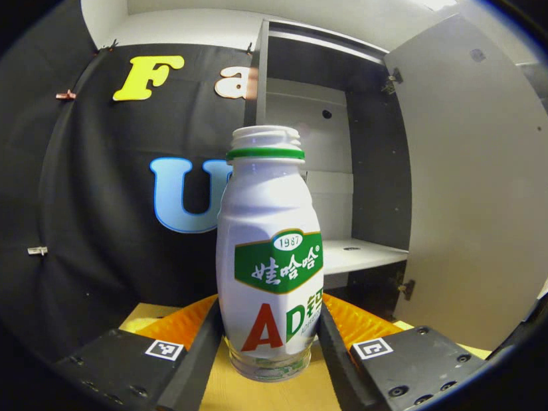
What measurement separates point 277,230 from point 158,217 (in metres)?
0.44

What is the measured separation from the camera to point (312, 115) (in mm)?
308

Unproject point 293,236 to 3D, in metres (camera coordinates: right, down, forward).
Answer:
(0.008, 0.014, 0.084)

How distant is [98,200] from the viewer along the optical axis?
391 millimetres

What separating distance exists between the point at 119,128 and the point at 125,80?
17.9 cm

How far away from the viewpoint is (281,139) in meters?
0.09

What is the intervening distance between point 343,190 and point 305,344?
264mm

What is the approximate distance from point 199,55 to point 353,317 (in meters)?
0.71

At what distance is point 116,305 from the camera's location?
0.39 meters

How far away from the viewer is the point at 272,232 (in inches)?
3.20

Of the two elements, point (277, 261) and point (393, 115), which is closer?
point (277, 261)

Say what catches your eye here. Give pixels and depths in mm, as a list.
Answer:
- cabinet [331,153]: 317 mm
- white bottle [269,259]: 82 mm

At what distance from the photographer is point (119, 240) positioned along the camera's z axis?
40.7 cm

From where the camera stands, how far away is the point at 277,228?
3.23 inches

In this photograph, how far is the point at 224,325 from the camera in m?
0.10

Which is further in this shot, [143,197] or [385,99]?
[143,197]

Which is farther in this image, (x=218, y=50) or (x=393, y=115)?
(x=218, y=50)

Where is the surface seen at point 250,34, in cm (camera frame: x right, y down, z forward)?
(-6.7, -60.4, 45.2)
